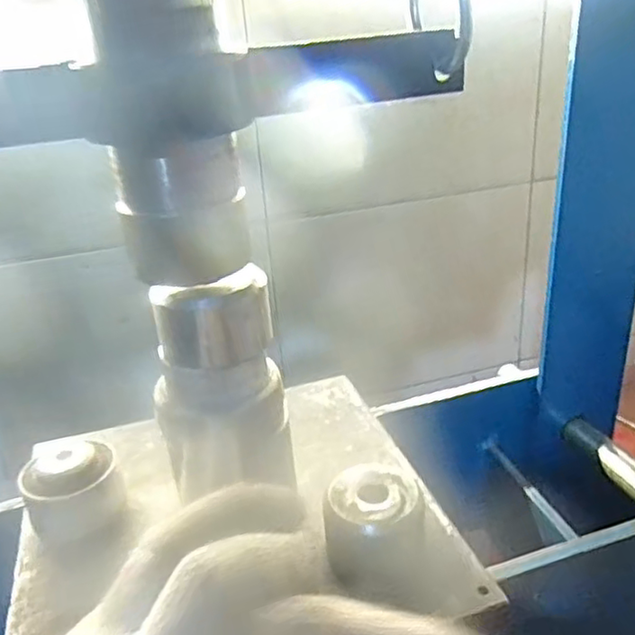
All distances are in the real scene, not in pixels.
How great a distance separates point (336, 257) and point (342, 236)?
0.092 feet

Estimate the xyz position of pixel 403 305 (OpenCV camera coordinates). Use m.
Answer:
(0.113, -0.015, 0.836)

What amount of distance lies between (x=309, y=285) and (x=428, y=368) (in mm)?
193

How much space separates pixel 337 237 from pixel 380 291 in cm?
9.1

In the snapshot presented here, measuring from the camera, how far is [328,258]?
827mm

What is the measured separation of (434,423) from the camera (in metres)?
0.549

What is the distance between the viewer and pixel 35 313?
725mm

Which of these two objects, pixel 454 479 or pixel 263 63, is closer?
pixel 263 63

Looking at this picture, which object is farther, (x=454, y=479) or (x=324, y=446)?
(x=454, y=479)

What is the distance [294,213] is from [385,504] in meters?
0.580

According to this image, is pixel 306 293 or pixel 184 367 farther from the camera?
pixel 306 293

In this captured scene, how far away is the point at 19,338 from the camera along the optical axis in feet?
2.351

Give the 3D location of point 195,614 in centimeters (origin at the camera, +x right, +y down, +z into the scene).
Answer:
(-3.2, 7.8, 16.7)

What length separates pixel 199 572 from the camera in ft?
0.570

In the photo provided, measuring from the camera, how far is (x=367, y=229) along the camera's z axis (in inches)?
32.03

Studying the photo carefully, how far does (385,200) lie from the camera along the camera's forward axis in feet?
2.627

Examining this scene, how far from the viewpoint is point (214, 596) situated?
0.559 ft

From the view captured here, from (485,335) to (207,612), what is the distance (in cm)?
70.3

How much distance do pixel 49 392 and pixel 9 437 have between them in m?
0.064

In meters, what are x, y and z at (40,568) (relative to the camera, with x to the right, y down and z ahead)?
(-0.129, 0.117, 0.298)

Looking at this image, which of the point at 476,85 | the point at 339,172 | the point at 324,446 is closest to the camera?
the point at 324,446

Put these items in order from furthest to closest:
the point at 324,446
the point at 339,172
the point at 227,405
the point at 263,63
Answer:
the point at 339,172 → the point at 324,446 → the point at 227,405 → the point at 263,63

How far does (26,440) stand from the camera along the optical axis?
0.730 meters
